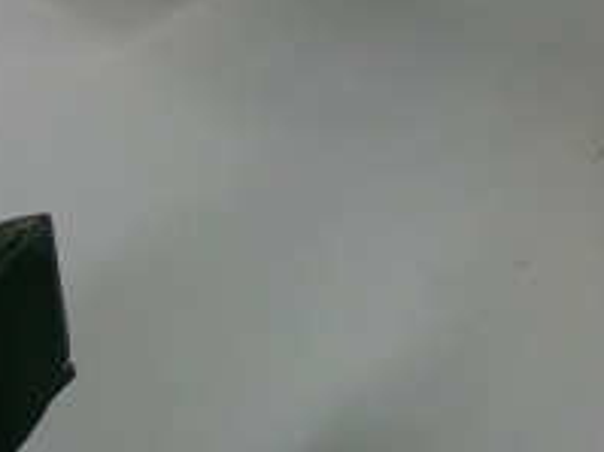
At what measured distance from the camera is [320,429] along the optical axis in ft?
0.519

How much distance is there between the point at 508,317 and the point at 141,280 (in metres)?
0.099

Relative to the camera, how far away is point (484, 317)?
17.5 centimetres

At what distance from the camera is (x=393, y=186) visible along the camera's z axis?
201 millimetres

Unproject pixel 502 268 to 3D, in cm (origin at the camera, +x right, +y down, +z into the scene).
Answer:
(5.6, 1.2, 18.3)

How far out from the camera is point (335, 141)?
0.212m

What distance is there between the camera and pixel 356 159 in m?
0.208

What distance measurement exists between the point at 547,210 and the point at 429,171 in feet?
0.123

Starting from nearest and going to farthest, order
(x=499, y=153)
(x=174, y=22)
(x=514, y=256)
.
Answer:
(x=514, y=256) < (x=499, y=153) < (x=174, y=22)

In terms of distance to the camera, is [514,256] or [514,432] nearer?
[514,432]

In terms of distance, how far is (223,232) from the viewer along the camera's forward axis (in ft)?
0.630

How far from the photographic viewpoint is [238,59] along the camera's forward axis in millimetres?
237

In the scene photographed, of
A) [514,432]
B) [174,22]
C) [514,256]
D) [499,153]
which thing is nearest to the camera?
[514,432]

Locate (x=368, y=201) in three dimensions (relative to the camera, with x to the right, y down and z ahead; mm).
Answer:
(20, -8, 198)

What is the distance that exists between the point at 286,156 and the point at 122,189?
0.051m

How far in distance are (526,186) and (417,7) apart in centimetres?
9.5

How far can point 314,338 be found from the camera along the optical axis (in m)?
0.172

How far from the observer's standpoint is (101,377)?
0.547ft

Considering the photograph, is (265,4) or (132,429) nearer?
(132,429)

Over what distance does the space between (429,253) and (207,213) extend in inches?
2.58

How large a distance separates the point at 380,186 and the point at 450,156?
27 millimetres

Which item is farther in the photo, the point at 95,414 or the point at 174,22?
the point at 174,22

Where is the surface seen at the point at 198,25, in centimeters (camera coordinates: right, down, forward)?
(-3.9, -7.6, 24.8)
